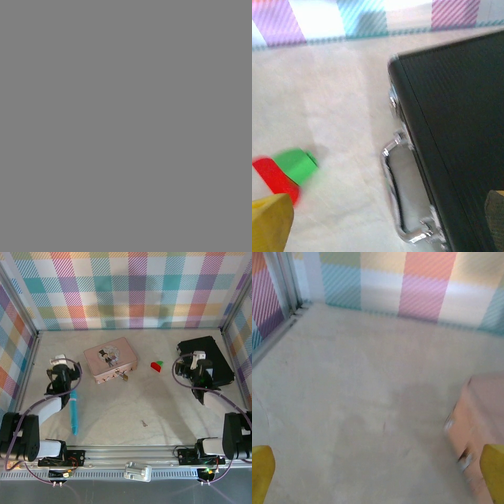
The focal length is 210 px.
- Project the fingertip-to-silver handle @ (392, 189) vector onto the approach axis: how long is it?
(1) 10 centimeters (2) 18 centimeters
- 1
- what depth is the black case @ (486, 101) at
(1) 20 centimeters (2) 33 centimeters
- 1
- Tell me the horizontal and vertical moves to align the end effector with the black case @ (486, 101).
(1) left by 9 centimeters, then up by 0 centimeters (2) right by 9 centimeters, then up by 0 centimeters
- 2
